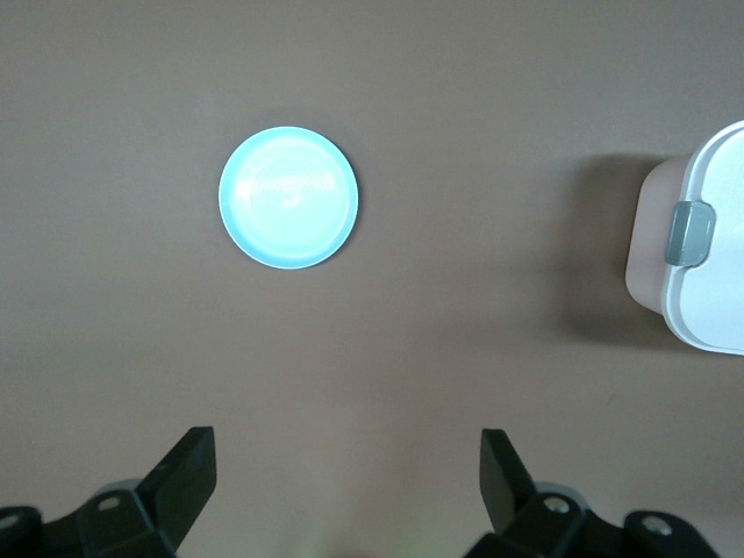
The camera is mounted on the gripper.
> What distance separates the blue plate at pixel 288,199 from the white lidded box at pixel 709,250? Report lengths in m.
0.486 m or so.
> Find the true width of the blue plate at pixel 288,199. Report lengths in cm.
18.7 cm, roughly.
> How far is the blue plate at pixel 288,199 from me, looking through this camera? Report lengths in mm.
Estimated at 607 mm.
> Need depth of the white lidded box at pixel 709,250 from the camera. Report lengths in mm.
Looks like 449 mm.
